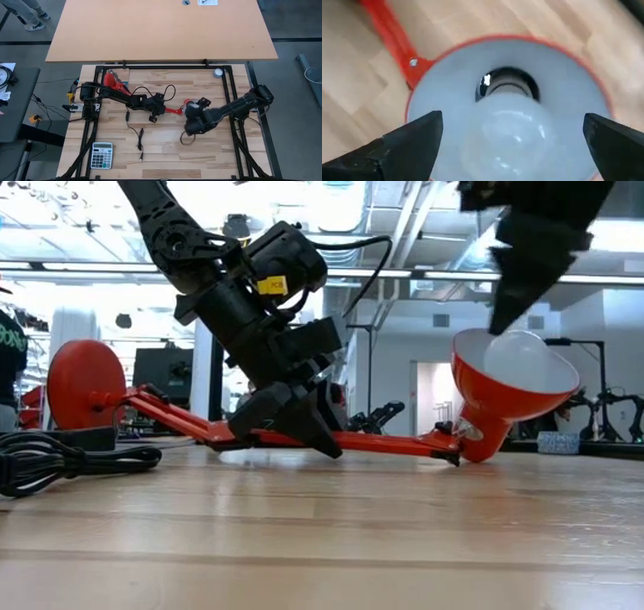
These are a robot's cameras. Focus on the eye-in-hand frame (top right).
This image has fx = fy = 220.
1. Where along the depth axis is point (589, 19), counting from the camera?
32.7 centimeters
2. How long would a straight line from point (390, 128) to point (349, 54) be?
8.1 centimeters
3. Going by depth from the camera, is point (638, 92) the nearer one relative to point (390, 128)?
nope
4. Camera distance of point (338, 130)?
19.7 centimeters
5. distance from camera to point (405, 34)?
21.2 centimeters
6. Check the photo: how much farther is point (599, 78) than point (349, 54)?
9.7 centimeters
